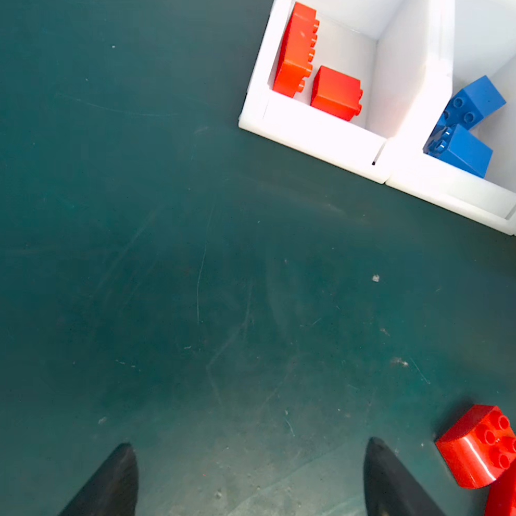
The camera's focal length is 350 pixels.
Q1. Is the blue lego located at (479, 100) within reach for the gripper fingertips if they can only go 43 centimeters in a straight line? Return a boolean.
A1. true

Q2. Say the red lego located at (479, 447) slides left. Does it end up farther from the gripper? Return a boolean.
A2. false

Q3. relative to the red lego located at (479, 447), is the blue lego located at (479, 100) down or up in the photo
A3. up

